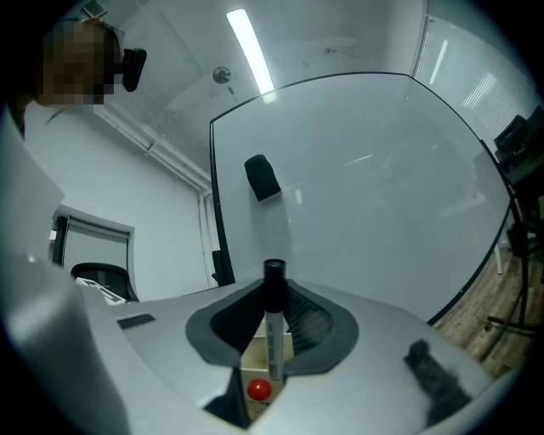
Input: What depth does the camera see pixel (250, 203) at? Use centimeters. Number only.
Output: 28.3
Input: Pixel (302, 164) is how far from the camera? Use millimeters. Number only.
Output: 277
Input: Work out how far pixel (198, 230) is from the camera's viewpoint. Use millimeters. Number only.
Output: 2083
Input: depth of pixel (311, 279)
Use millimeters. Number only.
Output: 209
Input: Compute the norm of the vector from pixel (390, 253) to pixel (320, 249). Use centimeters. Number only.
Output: 13.5
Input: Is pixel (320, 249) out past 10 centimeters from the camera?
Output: Yes
